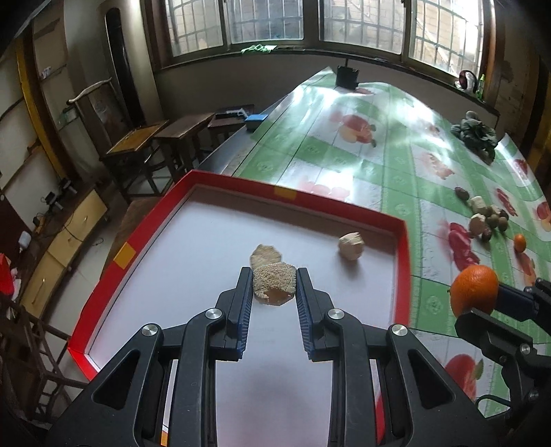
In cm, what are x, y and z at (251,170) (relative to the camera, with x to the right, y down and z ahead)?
(-3.0, -7.7, 29.0)

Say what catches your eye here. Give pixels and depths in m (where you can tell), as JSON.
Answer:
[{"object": "small orange", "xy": [520, 241]}, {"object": "red tray", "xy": [402, 268], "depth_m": 0.169}]

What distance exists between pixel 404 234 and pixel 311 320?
0.161 meters

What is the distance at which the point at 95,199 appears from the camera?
43.64 inches

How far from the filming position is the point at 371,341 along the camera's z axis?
65 mm

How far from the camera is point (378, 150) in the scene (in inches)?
13.11

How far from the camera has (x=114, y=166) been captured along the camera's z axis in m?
1.165

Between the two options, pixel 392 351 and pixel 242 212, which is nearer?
pixel 392 351

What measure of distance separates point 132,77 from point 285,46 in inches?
45.18

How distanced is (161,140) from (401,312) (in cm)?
139.9

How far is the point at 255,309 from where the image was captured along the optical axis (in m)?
0.164

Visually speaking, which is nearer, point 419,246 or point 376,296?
point 376,296

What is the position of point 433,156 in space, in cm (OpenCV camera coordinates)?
(33.8, -14.4, 33.4)

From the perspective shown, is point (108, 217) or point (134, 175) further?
point (134, 175)

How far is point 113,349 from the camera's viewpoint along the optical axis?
13.1 cm

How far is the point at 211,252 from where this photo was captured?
0.203 m

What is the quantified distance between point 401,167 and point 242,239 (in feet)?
0.955

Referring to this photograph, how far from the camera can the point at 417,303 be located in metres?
0.164
